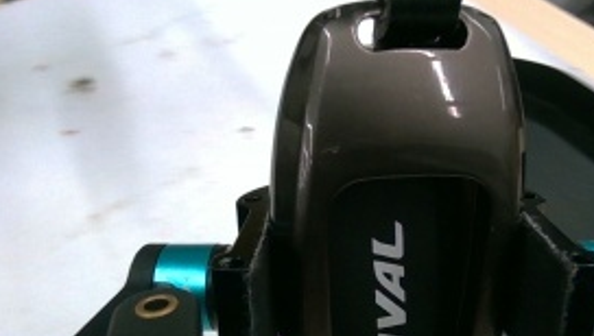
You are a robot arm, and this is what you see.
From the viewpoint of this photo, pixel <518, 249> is 0.083 m away.
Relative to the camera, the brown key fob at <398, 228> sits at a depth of 0.080 m.
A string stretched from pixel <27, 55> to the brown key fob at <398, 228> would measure 0.469 m.
